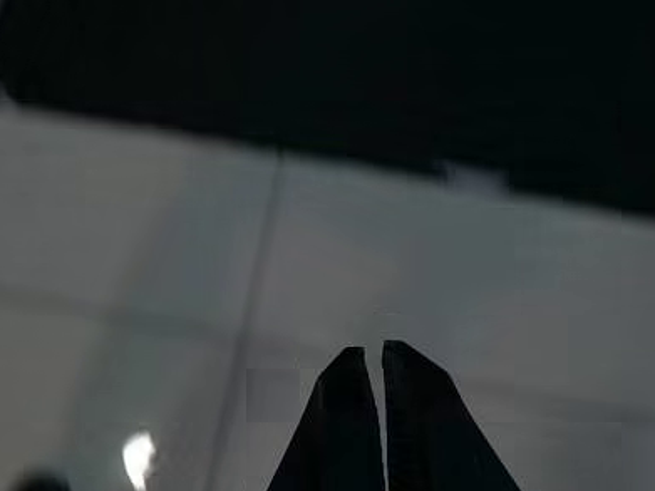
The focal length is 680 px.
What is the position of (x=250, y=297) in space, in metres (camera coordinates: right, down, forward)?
(-0.084, 0.057, 0.729)

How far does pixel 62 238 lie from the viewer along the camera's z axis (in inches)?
29.81

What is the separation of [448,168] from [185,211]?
30.3 cm

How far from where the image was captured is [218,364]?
2.303ft

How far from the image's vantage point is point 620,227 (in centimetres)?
79.0

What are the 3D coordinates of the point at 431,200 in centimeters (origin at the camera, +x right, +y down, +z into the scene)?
(11.7, -4.9, 77.3)

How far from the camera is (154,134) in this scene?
795 millimetres

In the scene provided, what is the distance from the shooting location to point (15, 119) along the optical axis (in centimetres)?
79.7

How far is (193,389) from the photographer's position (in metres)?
0.69

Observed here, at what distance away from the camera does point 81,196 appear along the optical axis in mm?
772

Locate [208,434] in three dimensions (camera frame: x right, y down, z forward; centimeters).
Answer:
(-12.1, 19.3, 67.4)

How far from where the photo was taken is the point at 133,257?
0.75 metres

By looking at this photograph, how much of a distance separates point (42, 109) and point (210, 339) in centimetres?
34.9

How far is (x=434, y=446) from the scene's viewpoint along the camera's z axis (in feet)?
0.26

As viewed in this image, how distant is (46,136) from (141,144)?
11.5cm
